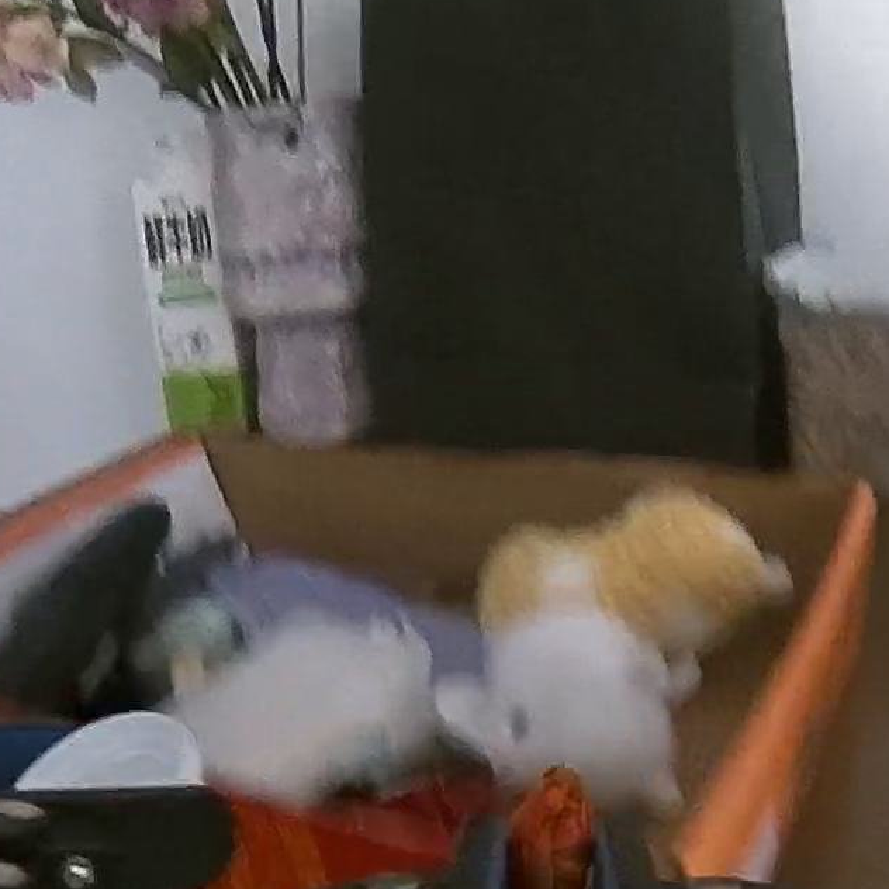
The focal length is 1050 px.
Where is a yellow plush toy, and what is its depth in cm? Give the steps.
Location: (674, 568)
Edge pixels: (497, 543), (788, 596)
Span in the image = sqrt((788 - 497)^2 + (596 - 543)^2) = 296 px
Actual span: about 10.7 cm
Distance = focal length * actual span / span in the image = 1050 * 10.7 / 296 = 38.0 cm
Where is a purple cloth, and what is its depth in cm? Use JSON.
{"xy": [267, 587], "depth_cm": 41.6}
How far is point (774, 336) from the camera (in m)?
0.555
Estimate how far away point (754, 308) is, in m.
0.541
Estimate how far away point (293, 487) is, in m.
0.499
